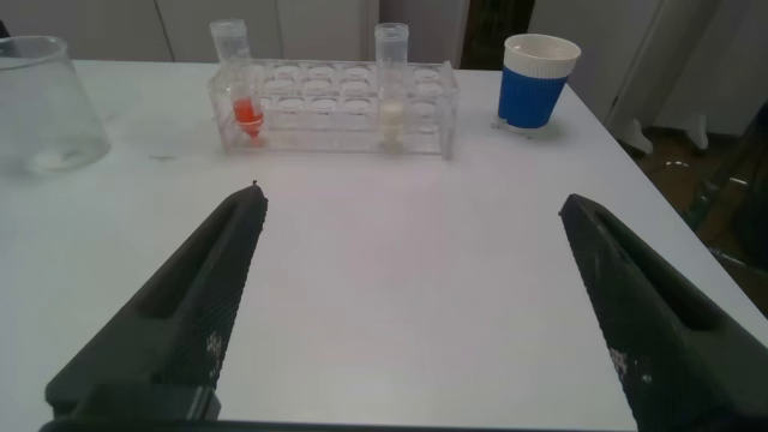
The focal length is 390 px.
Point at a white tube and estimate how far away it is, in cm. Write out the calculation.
Location: (393, 89)
Endpoints: (391, 23), (391, 149)
Span in the image = 149 - 23 = 126 px
True span ~ 11.9 cm
Distance = focal length * true span / span in the image = 390 * 11.9 / 126 = 36.8 cm
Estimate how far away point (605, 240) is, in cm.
9.9
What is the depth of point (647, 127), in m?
1.801
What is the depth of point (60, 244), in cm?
31.0
